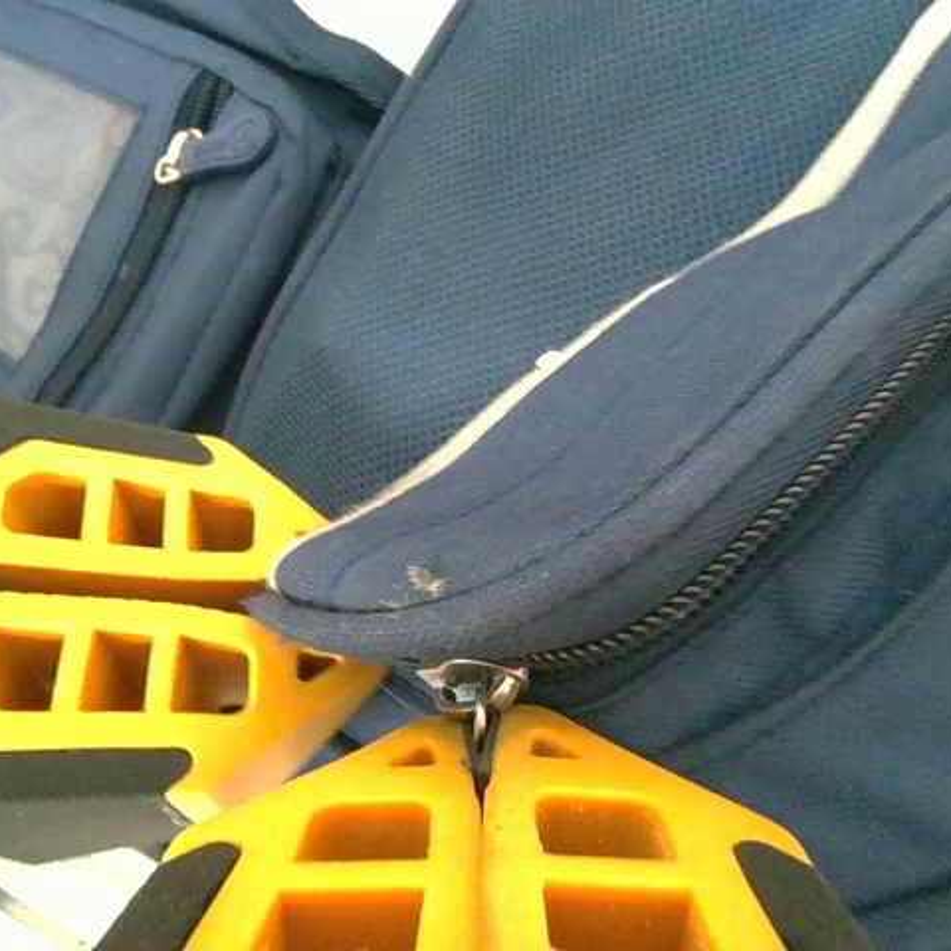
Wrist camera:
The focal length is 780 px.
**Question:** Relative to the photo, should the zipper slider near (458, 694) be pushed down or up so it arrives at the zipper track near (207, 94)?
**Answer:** up

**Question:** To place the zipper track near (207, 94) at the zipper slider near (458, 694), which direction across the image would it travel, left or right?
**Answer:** right

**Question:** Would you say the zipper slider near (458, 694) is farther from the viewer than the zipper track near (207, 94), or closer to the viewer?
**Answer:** closer

